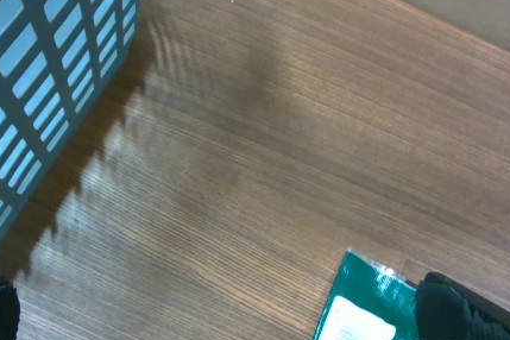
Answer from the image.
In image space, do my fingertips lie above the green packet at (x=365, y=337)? Yes.
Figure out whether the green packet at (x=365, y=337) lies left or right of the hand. In the photo, the green packet at (x=365, y=337) is found to the right of the gripper.
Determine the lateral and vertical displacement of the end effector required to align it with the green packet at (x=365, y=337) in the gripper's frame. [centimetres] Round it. To center the green packet at (x=365, y=337) on the tool axis, the gripper moves 11 cm to the right and 19 cm down.
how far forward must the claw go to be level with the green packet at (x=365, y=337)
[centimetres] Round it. The gripper's remaining advance to be level with the green packet at (x=365, y=337) is 14 cm.
